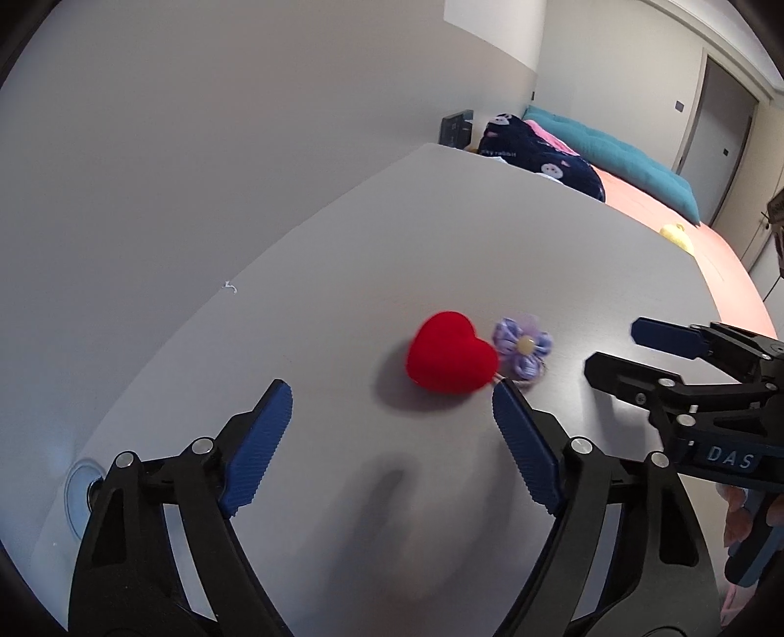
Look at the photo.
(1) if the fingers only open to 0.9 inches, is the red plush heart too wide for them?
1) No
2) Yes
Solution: 2) Yes
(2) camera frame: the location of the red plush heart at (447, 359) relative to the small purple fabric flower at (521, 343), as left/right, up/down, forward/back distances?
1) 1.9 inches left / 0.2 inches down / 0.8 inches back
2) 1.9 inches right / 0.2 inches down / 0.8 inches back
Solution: 1) 1.9 inches left / 0.2 inches down / 0.8 inches back
